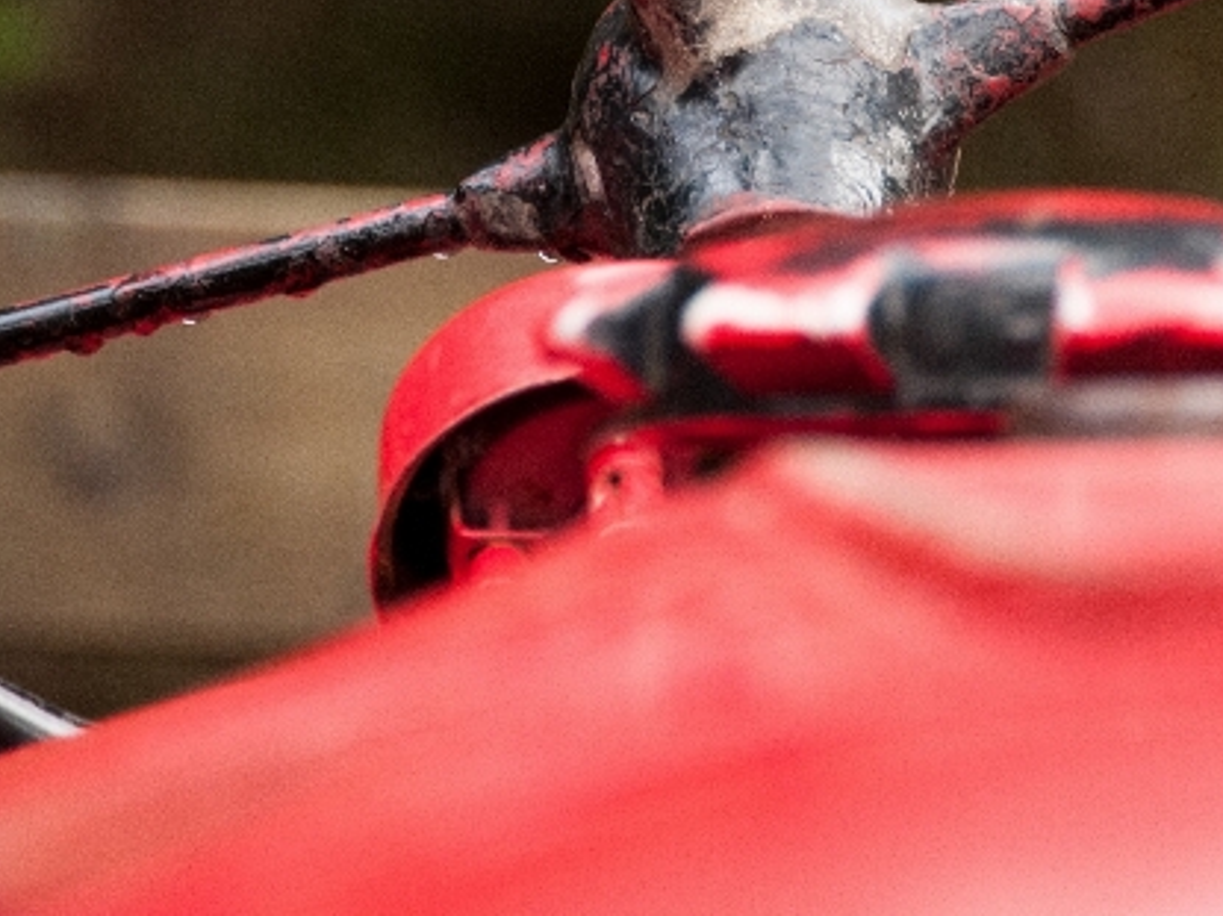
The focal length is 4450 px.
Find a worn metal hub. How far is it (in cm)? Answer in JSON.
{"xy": [779, 83], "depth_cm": 72.1}
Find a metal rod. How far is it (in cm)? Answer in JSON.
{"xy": [154, 301], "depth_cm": 75.0}
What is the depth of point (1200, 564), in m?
0.493
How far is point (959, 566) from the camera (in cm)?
50.0
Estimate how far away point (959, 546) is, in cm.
50.1
